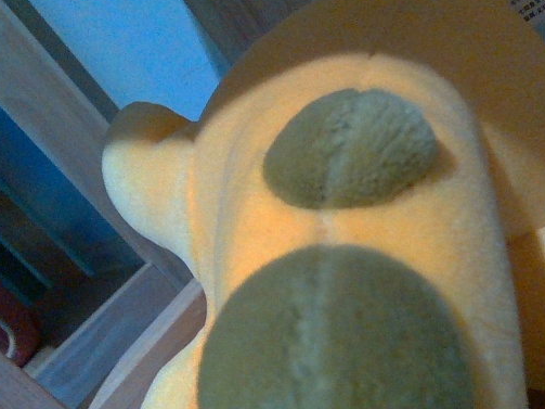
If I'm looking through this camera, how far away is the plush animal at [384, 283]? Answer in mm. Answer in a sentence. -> Along the camera's viewing axis, the plush animal at [384, 283] is 57 mm out.
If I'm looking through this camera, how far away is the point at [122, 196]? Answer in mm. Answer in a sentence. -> Along the camera's viewing axis, the point at [122, 196] is 138 mm out.
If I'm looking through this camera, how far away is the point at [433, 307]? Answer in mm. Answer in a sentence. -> Along the camera's viewing axis, the point at [433, 307] is 57 mm out.
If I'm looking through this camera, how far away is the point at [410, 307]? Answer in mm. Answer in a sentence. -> Along the camera's viewing axis, the point at [410, 307] is 56 mm out.
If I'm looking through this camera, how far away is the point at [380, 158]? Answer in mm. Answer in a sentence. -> Along the camera's viewing axis, the point at [380, 158] is 60 mm out.
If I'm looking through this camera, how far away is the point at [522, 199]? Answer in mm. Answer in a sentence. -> Along the camera's viewing axis, the point at [522, 199] is 102 mm out.
